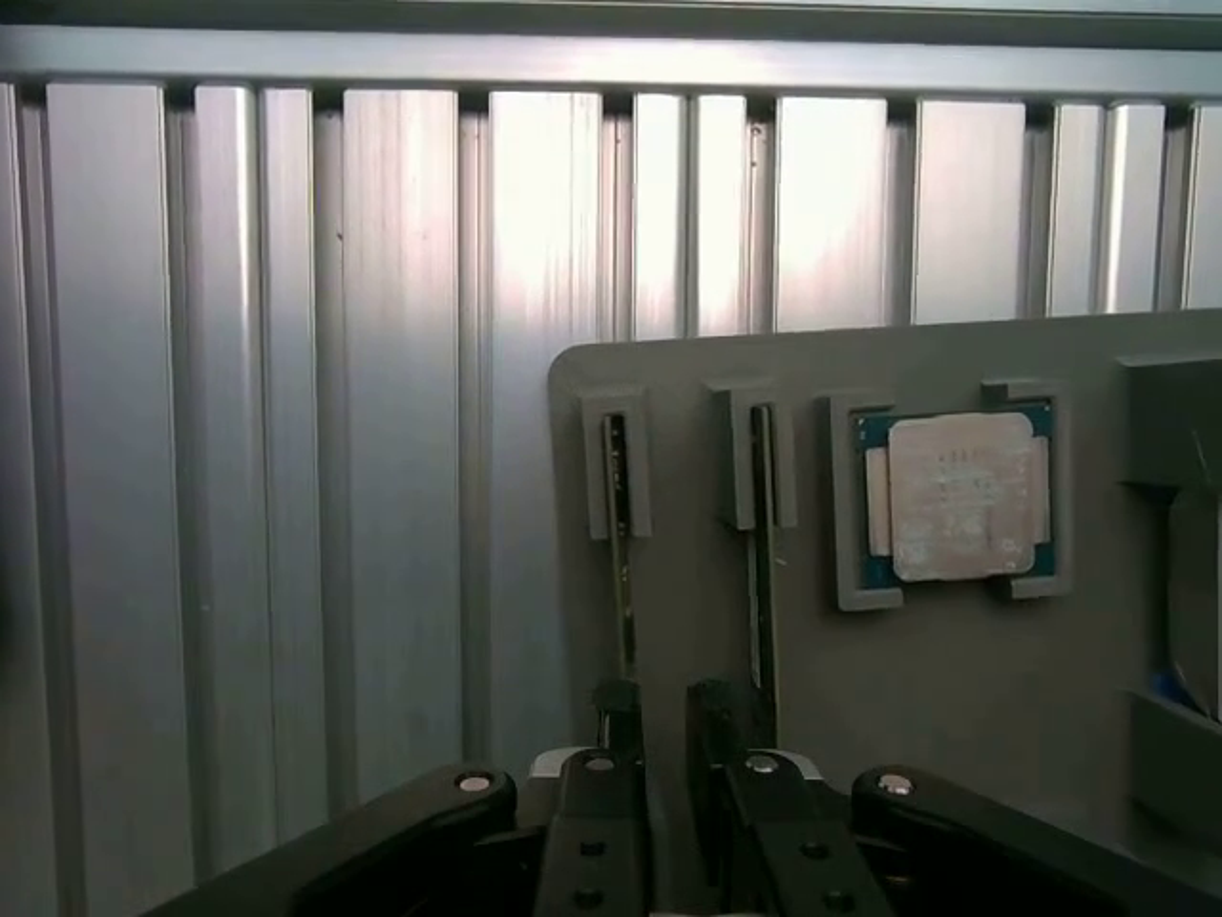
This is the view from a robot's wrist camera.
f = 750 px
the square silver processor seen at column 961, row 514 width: 0.048 metres
